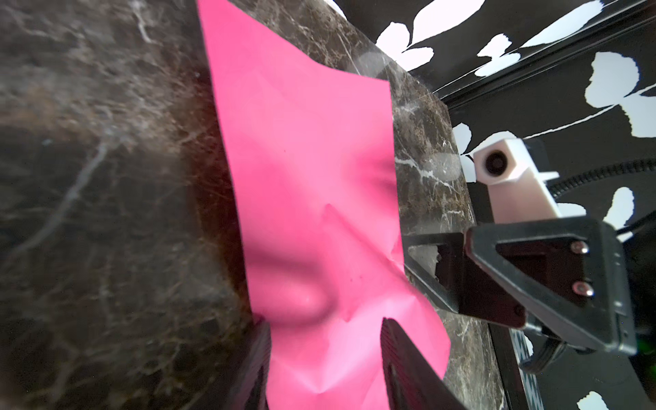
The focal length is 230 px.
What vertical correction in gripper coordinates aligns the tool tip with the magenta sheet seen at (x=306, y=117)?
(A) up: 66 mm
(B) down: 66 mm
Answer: (A)
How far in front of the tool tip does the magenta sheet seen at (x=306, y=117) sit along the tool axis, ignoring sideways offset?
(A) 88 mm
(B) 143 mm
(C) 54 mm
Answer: (A)
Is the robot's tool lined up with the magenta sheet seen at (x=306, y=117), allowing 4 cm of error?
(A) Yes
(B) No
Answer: (B)
